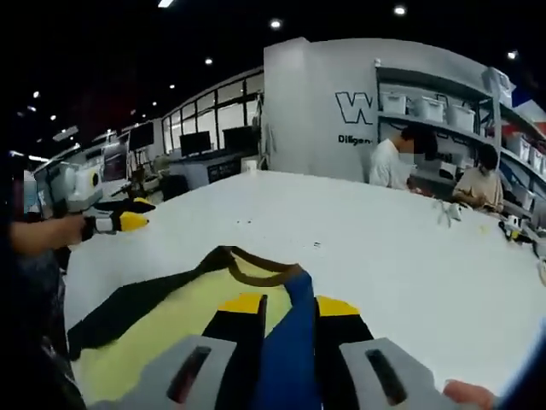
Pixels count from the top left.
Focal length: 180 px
Question: How far do you reckon the point at (297, 67) is from the point at (399, 114) in cm? Round it. Say it as you would aloud.
Answer: One hundred sixty-seven centimetres.

Question: Estimate the true distance between the yellow garment at (192, 316) and the point at (390, 117). (in cm) Round it. Say it as you would aloud.
Answer: Two hundred thirteen centimetres.

Question: Checking: how far is the point at (241, 213) from the point at (330, 90) in cm? Round it. Say it as you would aloud.
Answer: Two hundred forty-four centimetres.

Question: Roughly how far is the point at (329, 252) from the point at (238, 176) in the actual scene in cm? Round it. Say it as you would aloud.
Answer: Eighty-three centimetres.

